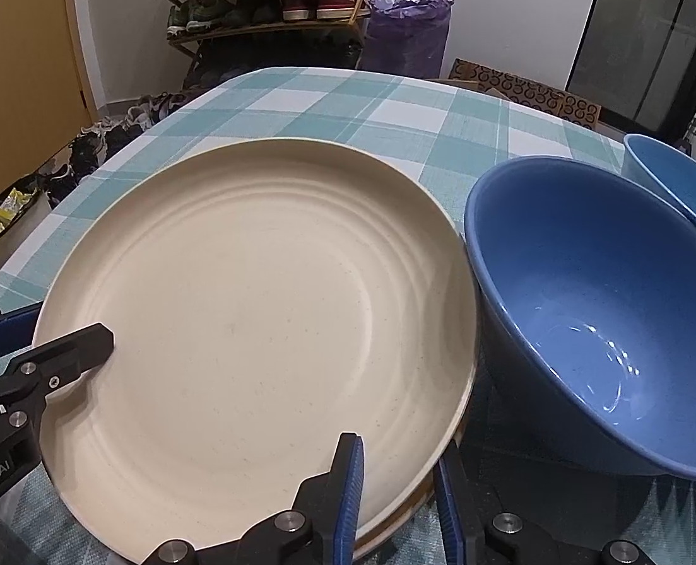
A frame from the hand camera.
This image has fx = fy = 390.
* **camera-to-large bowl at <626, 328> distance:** 18 centimeters.
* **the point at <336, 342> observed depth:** 16 centimeters.
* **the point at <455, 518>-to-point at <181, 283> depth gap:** 11 centimeters.
